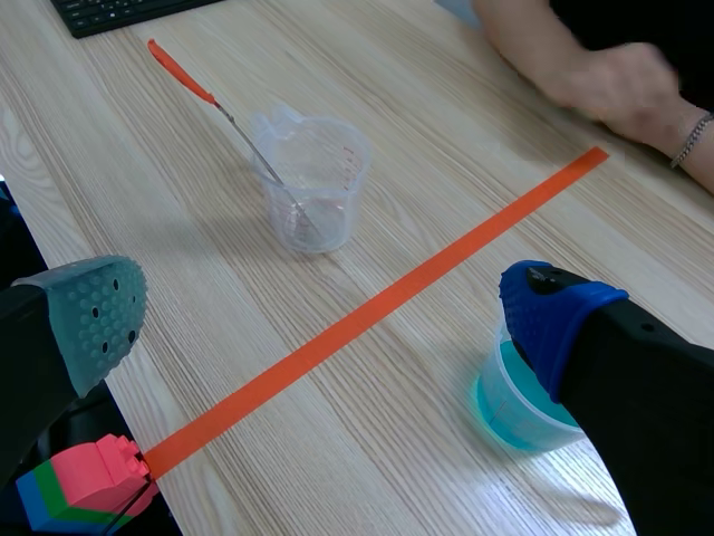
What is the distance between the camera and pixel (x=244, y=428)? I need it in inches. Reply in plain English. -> It's about 12.3 inches away.
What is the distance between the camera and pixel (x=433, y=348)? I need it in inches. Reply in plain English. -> It's about 14.0 inches away.
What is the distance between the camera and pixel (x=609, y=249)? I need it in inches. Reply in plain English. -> It's about 16.5 inches away.
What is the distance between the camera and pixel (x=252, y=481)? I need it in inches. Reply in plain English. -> It's about 11.6 inches away.
